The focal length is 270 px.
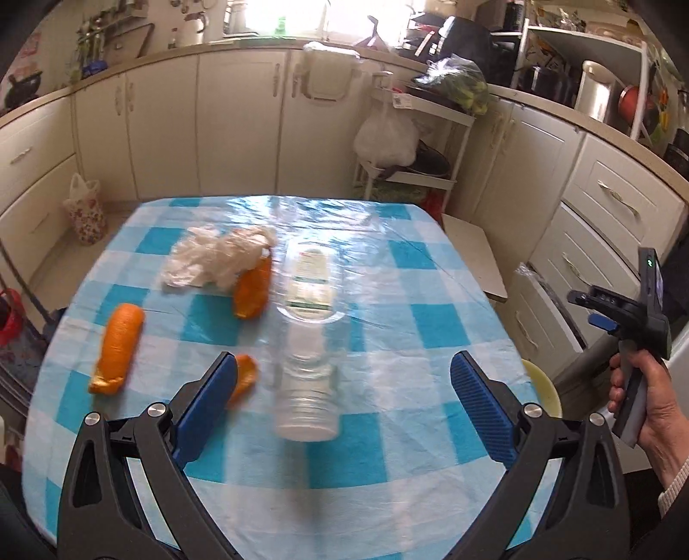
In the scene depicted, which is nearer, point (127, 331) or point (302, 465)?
point (302, 465)

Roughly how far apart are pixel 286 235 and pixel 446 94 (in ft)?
2.481

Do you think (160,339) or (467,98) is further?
(467,98)

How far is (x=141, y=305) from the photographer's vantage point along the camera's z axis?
8.08 inches

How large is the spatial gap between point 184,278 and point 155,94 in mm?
1066

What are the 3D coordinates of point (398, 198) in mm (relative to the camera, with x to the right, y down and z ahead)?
(213, -311, 961)

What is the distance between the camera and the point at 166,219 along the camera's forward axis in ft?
1.016

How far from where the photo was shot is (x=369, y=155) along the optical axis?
0.845 metres

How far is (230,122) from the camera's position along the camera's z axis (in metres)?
0.858

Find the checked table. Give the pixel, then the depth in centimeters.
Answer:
[431, 284], 29.7 centimeters

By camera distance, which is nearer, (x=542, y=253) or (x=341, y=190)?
(x=542, y=253)

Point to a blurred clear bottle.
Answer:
(308, 345)

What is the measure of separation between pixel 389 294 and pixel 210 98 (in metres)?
1.050

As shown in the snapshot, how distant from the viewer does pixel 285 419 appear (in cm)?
13.5

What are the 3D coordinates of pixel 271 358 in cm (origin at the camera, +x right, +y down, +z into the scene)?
(-5.7, 6.2, 20.0)

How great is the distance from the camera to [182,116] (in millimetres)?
787

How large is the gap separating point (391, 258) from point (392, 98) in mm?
617

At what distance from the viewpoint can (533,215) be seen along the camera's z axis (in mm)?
623

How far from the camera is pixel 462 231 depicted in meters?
0.791
